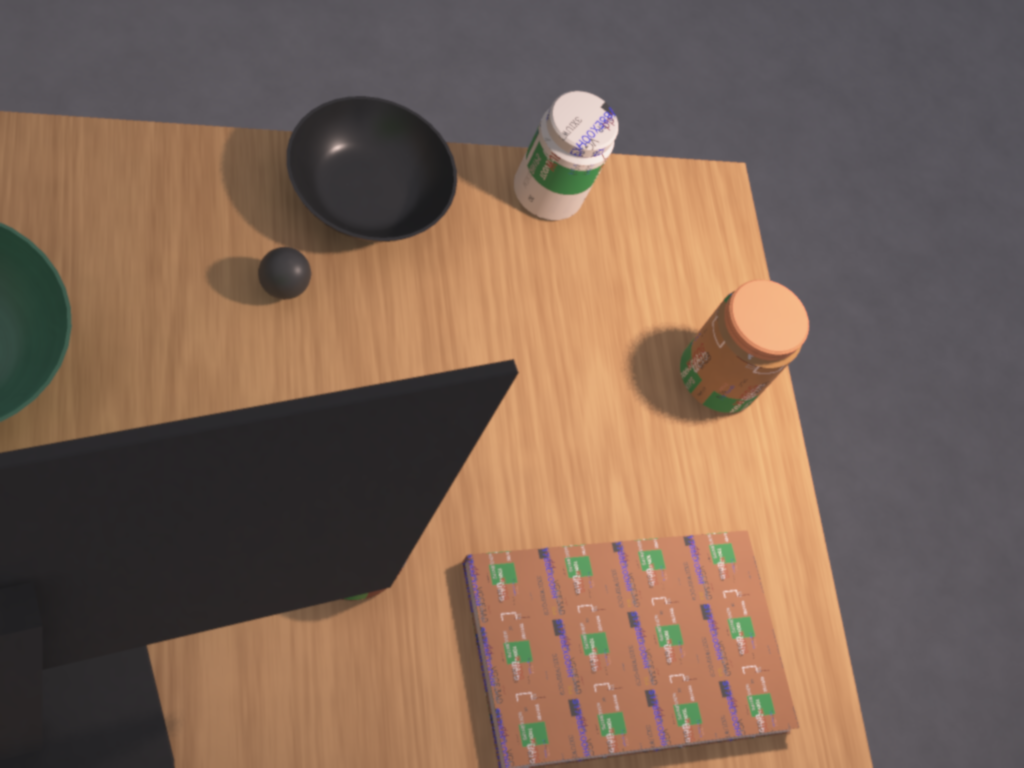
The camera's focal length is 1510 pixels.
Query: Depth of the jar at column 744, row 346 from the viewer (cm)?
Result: 120.9 cm
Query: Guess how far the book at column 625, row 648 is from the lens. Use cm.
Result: 115.6 cm
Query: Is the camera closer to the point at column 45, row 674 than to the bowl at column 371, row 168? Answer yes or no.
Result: Yes
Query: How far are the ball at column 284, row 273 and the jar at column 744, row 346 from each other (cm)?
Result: 37.2 cm
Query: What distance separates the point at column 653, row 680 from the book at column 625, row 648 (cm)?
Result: 3.2 cm
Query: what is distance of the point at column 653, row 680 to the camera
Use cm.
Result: 115.0 cm
